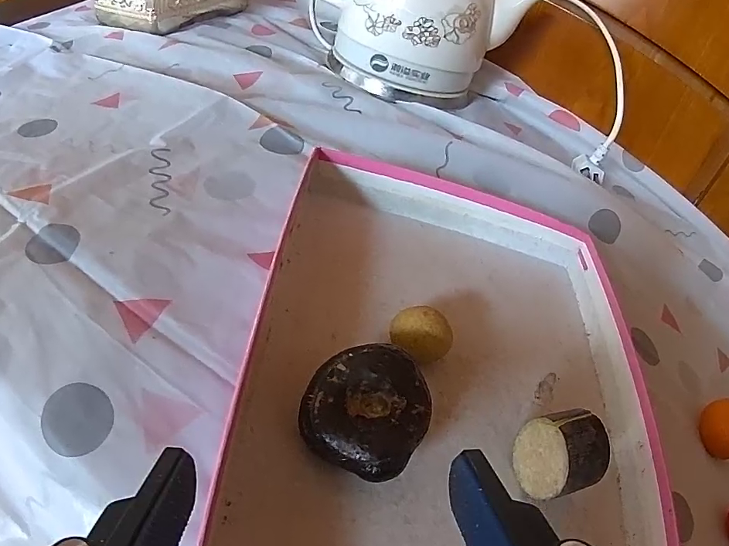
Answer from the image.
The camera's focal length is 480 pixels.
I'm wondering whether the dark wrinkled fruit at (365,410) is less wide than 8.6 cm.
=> Yes.
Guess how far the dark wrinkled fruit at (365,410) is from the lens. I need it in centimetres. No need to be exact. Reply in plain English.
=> The dark wrinkled fruit at (365,410) has a depth from the camera of 16 cm.
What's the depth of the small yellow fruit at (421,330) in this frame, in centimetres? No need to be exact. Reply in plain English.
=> The estimated depth of the small yellow fruit at (421,330) from the camera is 20 cm.
